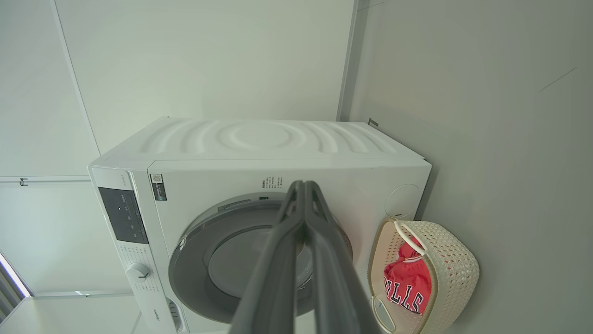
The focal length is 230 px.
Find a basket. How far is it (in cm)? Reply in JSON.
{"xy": [450, 260], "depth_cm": 43.6}
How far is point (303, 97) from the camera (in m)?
1.04
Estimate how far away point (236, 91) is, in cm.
100.7
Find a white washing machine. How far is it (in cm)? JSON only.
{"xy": [192, 181], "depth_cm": 50.9}
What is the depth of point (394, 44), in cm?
78.2
